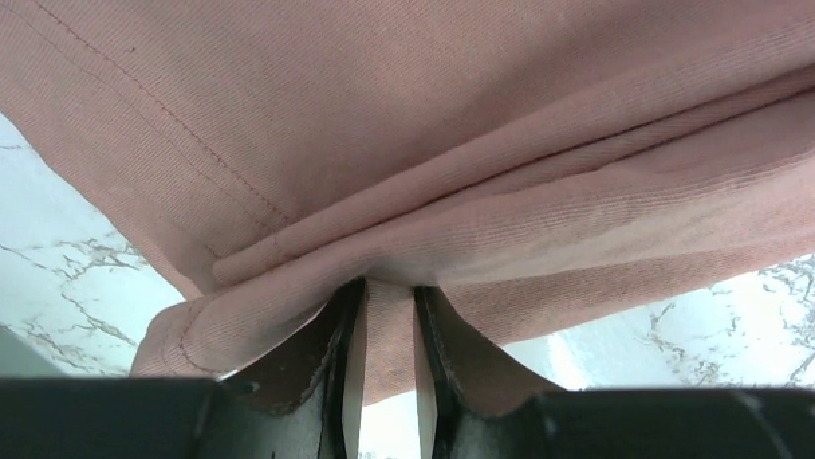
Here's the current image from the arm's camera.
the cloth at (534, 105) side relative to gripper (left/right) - Right
